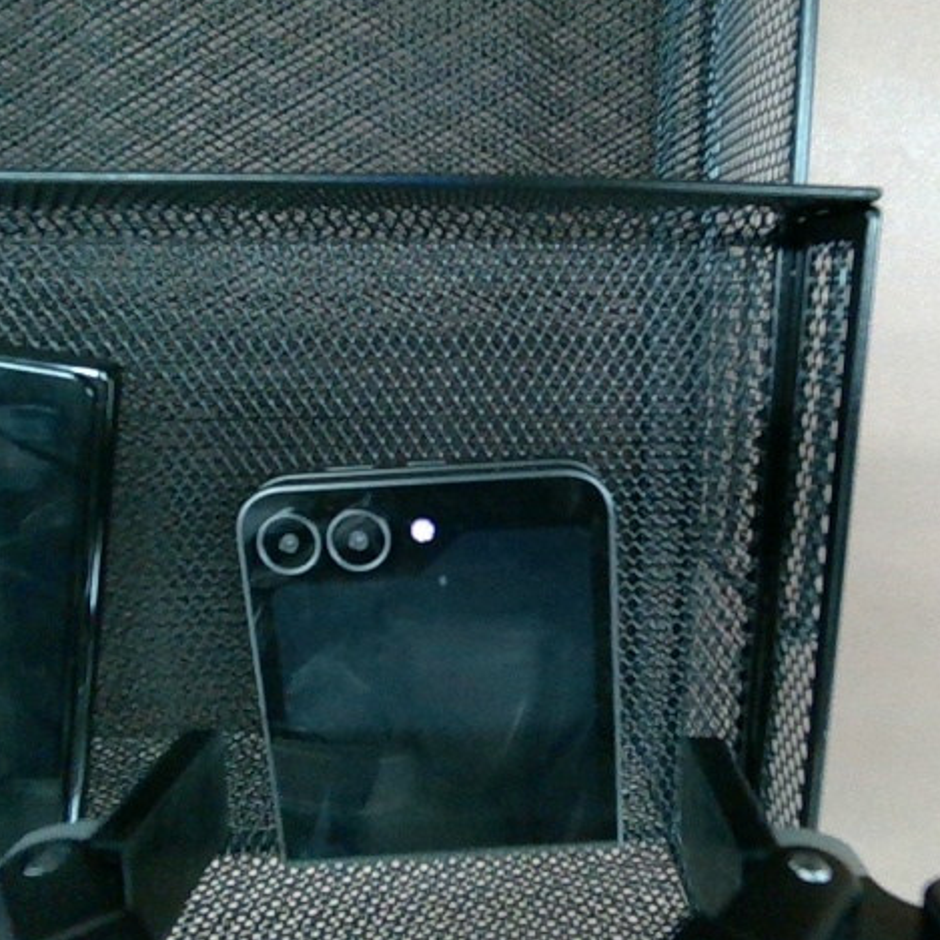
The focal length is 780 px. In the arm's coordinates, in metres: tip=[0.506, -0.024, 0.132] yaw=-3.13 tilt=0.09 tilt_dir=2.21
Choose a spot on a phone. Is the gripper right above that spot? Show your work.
Phone: pixel (429, 600)
Spot straight below the gripper: (460, 660)
Gap right in the picture ~ -0.008 m
Gap up in the picture ~ 0.018 m
Picture right, in the arm's axes = (cos(yaw), sin(yaw)) = (cos(-3.13), sin(-3.13)) = (-1.000, -0.012)
Picture up, in the arm's axes = (-sin(yaw), cos(yaw)) = (0.012, -1.000)
Move = gap right * picture right + gap up * picture up = -0.008 * (-1.000, -0.012) + 0.018 * (0.012, -1.000) = (0.008, -0.018) m
Target = tip + move = (0.506, -0.024) + (0.008, -0.018) = (0.514, -0.042) m
Distance to move = sqrt(0.008**2 + (-0.018)**2) = 0.01970 m
Lined up (within 0.02 m)? 0.01970 < 0.02, so yes
